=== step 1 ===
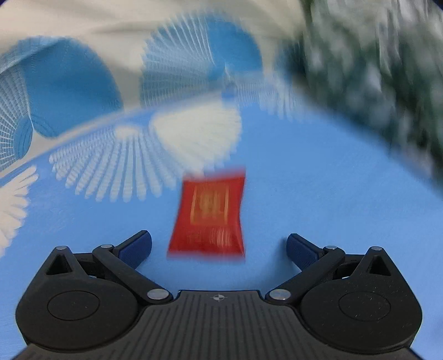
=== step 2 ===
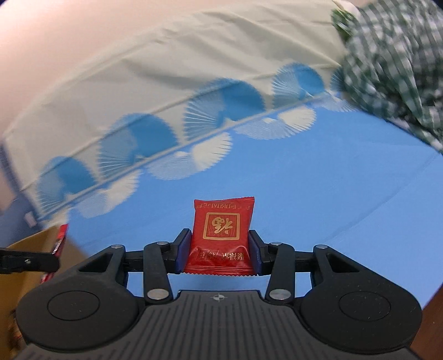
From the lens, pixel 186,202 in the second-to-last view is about seventeen centimetres away.
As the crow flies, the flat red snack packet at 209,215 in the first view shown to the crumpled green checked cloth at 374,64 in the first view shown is thirty-one centimetres.
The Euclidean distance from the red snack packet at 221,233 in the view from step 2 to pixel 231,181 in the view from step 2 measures thirty-three centimetres.
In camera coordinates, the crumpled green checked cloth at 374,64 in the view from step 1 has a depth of twenty centimetres.
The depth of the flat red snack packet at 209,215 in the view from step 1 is sixteen centimetres.
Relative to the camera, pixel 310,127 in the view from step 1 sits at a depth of twenty-eight centimetres.
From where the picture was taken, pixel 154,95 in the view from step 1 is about twenty-five centimetres away.
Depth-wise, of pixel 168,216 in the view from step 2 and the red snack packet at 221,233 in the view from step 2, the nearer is the red snack packet at 221,233 in the view from step 2.
